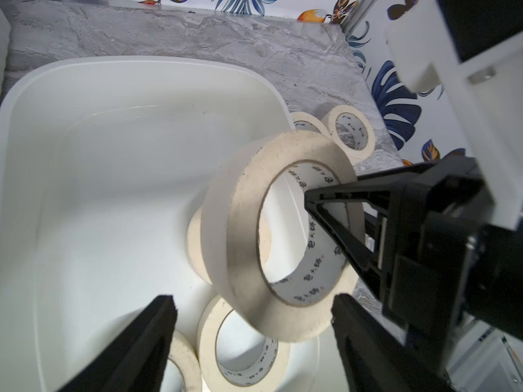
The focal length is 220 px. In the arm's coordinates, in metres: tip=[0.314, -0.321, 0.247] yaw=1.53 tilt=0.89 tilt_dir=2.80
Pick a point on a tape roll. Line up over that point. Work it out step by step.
Tape roll: pixel (325, 278)
Where the gripper would land: (234, 300)
Error right in the image ≈ 0.073 m
Error up in the image ≈ 0.010 m
Image right, in the arm's axes = (cos(yaw), sin(yaw)) = (cos(1.53), sin(1.53)) = (0.041, 0.999)
Image up, in the arm's axes = (-sin(yaw), cos(yaw)) = (-0.999, 0.041)
Move = error right × image right + error up × image up = 0.073 × (0.041, 0.999) + 0.010 × (-0.999, 0.041) = (-0.007, 0.073) m
New position = tip + move = (0.314, -0.321) + (-0.007, 0.073) = (0.307, -0.248) m
Distance to move = √((-0.007)² + 0.073²) = 0.073 m
Lined up already (within 0.02 m)? 0.073 ≥ 0.02, so no
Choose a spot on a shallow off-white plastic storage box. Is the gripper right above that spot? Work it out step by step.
Shallow off-white plastic storage box: pixel (118, 132)
Where the gripper would land: (234, 300)
Error right in the image ≈ -0.127 m
Error up in the image ≈ 0.194 m
Image right, in the arm's axes = (cos(yaw), sin(yaw)) = (cos(1.53), sin(1.53)) = (0.041, 0.999)
Image up, in the arm's axes = (-sin(yaw), cos(yaw)) = (-0.999, 0.041)
Move = error right × image right + error up × image up = -0.127 × (0.041, 0.999) + 0.194 × (-0.999, 0.041) = (-0.199, -0.119) m
New position = tip + move = (0.314, -0.321) + (-0.199, -0.119) = (0.115, -0.440) m
Distance to move = √((-0.199)² + (-0.119)²) = 0.232 m
Lined up (within 0.02 m)? 0.232 ≥ 0.02, so no
